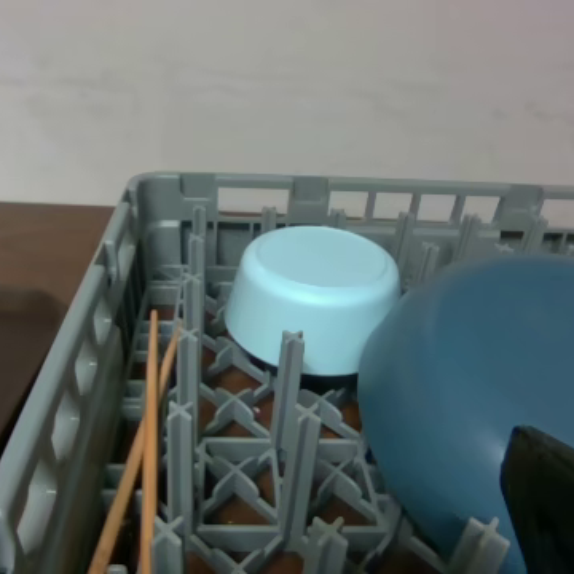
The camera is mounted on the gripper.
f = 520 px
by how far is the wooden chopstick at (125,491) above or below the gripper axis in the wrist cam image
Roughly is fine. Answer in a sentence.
In the eye-in-hand camera, the up/down gap between the gripper's aim and the wooden chopstick at (125,491) is 13cm down.
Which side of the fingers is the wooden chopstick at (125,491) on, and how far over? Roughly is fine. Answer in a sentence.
Laterally, the wooden chopstick at (125,491) lies away from the gripper tips by 6cm to the left.
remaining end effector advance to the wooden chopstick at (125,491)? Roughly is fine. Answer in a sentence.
Looking down the gripper's axis, the fingertips are behind the wooden chopstick at (125,491) by 12cm.
